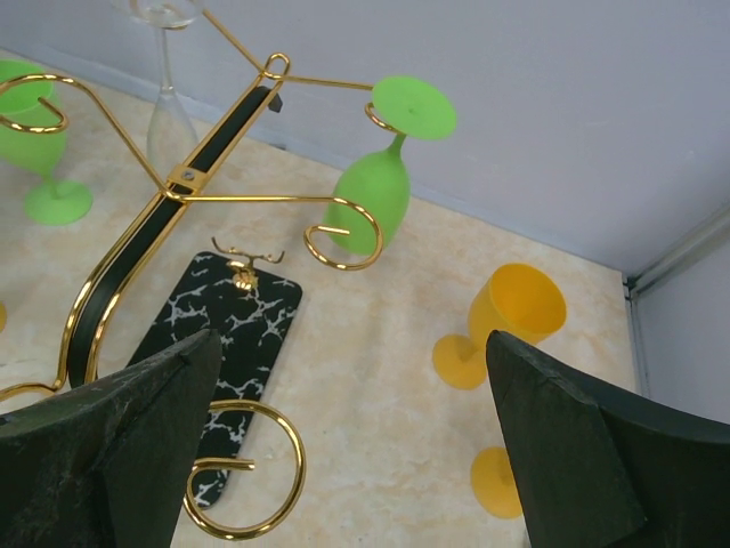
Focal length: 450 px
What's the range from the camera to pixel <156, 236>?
About 25.3 centimetres.
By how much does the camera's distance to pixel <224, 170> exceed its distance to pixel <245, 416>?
About 19.5 centimetres.
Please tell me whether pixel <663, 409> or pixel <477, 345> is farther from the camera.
Pixel <477, 345>.
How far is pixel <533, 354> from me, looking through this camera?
About 11.8 centimetres.
